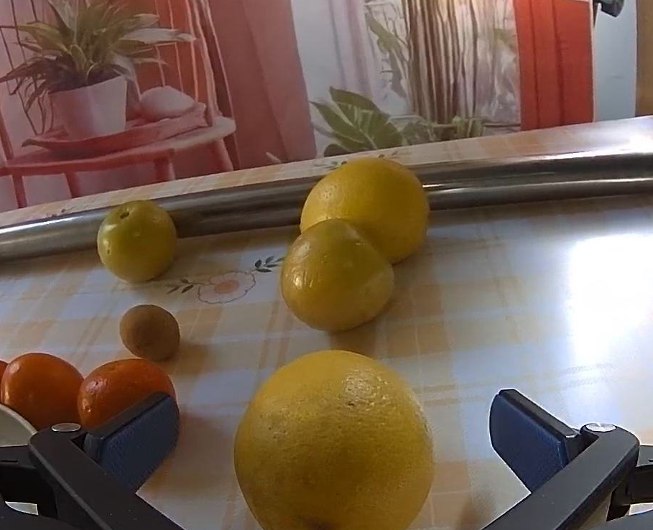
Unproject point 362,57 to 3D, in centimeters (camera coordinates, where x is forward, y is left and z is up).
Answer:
(65.9, -4.6, 26.9)

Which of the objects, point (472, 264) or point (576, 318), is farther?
point (472, 264)

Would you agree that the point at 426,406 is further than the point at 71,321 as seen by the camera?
No

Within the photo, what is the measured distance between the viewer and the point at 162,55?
2.251ft

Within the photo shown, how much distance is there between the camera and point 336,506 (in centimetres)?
10.5

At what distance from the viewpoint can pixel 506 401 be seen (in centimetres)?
12.2

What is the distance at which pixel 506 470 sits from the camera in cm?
15.6

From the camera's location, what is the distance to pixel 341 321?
21.8 centimetres

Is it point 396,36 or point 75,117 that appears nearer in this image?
point 396,36

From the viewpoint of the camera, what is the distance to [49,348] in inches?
10.16

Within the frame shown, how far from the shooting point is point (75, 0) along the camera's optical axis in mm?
644

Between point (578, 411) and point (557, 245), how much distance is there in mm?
113

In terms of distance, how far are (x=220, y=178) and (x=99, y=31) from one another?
42.1cm

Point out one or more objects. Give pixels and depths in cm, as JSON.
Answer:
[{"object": "large yellow lemon", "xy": [335, 448], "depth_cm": 10.7}, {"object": "green fruit", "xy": [137, 241], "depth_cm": 28.3}]

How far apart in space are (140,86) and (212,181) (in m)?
0.38

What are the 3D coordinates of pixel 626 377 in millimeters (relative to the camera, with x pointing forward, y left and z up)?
(177, -113, -42)

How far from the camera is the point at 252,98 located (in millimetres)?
714

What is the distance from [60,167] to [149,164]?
169mm
